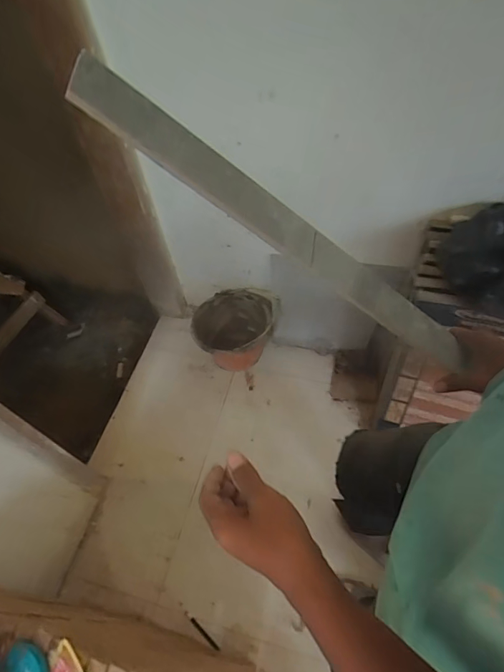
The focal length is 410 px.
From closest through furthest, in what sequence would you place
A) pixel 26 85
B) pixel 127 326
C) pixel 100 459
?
pixel 26 85
pixel 100 459
pixel 127 326

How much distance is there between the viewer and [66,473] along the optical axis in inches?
45.16

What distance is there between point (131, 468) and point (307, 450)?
598 mm

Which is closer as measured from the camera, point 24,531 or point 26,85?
point 24,531

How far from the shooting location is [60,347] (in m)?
1.854

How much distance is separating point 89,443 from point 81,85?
1926 mm

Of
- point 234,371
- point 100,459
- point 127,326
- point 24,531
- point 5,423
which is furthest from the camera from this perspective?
point 127,326

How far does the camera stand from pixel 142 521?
1.304 m

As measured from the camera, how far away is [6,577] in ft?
3.459

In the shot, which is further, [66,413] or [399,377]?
[66,413]

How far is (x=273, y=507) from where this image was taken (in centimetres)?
34.9

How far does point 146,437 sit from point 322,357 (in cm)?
70.6

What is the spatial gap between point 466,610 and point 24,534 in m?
1.141

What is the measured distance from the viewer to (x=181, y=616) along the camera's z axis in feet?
3.765

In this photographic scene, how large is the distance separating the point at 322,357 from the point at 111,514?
900 millimetres

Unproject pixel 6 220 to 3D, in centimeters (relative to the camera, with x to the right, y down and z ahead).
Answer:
(-104.5, -49.3, 176.1)

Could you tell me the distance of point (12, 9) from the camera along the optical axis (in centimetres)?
98.4

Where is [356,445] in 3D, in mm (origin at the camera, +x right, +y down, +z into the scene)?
(209, 219, 823)

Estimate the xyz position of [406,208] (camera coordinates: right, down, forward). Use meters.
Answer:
(0.385, -0.318, 1.026)

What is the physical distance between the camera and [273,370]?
154.3 cm

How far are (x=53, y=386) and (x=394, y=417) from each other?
58.31 inches

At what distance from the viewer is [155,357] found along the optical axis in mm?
1666

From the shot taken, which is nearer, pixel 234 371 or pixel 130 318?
pixel 234 371
